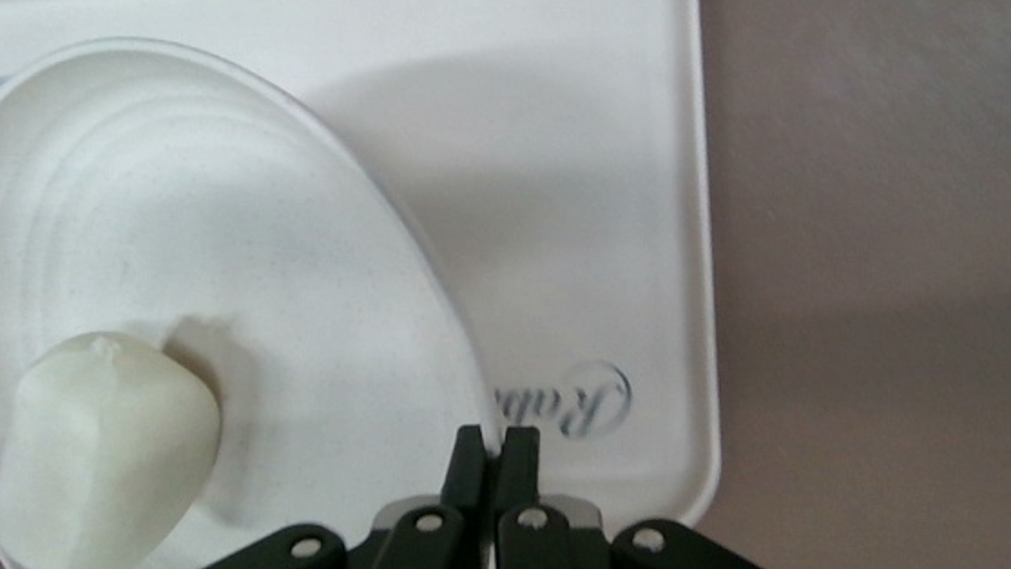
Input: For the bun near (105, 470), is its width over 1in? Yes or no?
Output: yes
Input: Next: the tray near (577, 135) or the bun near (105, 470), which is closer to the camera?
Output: The closer one is the bun.
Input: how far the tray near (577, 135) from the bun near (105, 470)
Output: They're about 165mm apart.
